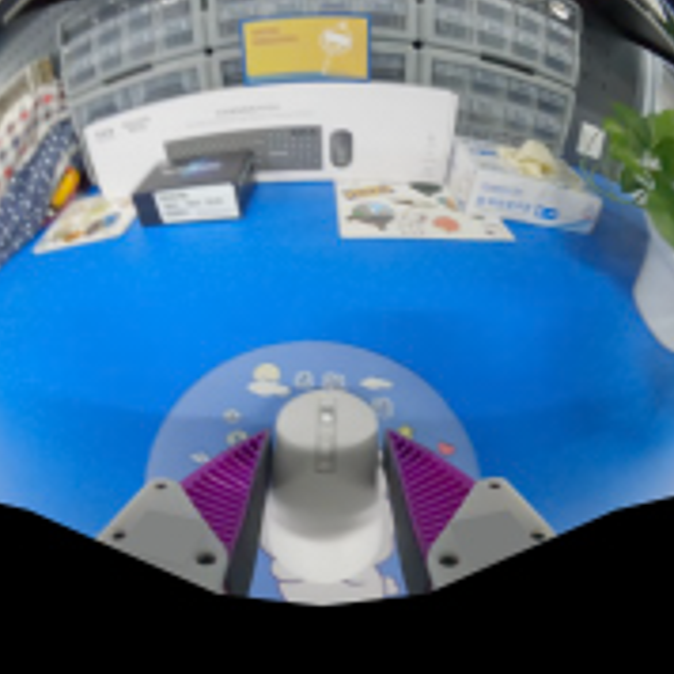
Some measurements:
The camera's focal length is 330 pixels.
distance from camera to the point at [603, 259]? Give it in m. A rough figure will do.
The point at [603, 259] is at a depth of 0.34 m.
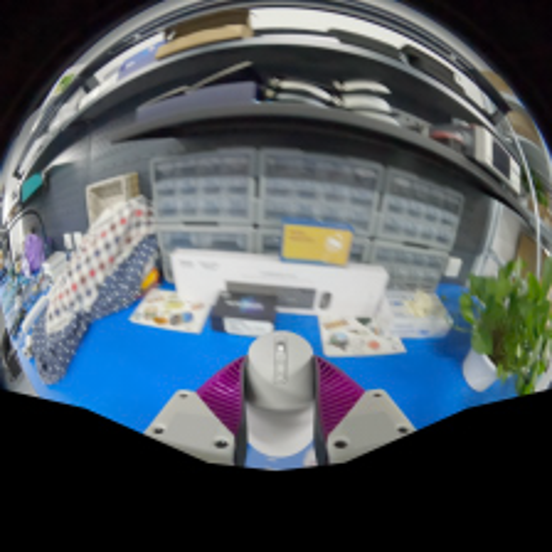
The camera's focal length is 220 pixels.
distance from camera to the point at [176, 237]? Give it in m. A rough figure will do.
The point at [176, 237] is at a depth of 0.53 m.
